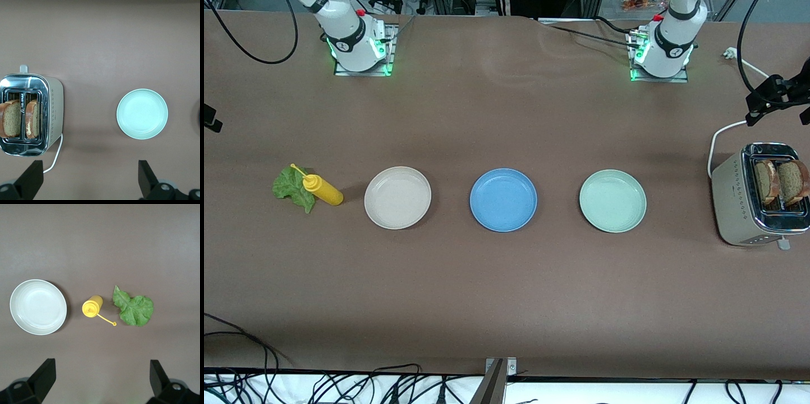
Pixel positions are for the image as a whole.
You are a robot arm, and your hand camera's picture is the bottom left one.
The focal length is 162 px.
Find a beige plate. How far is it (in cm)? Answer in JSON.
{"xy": [38, 306], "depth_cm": 57.6}
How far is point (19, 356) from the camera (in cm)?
61.8
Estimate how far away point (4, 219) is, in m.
0.524
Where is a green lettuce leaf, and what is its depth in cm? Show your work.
Position in the image: (134, 309)
Endpoints: (113, 301), (151, 316)
Size in pixels = sqrt((151 - 113)^2 + (316 - 301)^2) = 41 px
Real size: about 14.5 cm
Depth = focal length * real size / size in pixels = 162 * 14.5 / 41 = 57.3 cm
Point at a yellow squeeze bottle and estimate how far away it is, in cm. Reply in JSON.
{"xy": [92, 306], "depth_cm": 42.6}
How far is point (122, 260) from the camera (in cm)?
54.8
